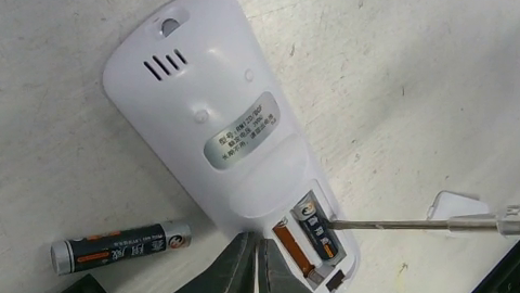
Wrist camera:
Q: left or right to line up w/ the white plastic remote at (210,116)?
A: left
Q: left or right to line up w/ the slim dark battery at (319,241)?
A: right
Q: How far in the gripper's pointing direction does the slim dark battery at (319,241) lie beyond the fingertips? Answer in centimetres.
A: 1.3 centimetres
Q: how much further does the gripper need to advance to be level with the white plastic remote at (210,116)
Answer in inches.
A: 0.4 inches
